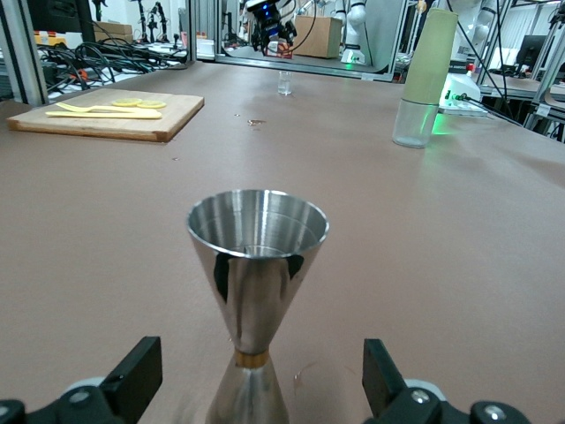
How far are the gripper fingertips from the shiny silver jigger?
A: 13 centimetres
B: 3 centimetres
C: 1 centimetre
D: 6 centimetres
D
